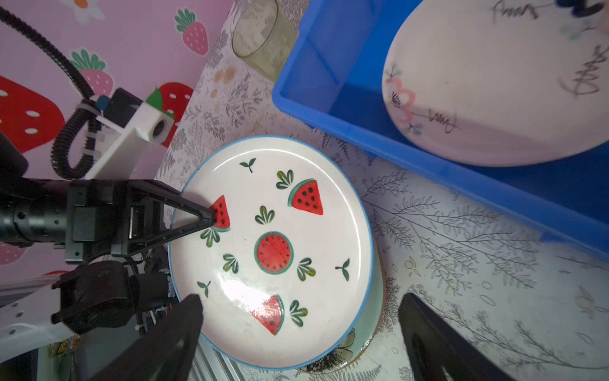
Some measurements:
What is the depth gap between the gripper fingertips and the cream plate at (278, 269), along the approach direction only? 99 millimetres
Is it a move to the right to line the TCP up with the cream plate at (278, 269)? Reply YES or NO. NO
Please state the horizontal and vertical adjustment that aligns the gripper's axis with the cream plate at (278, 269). 21 millimetres to the left and 83 millimetres down
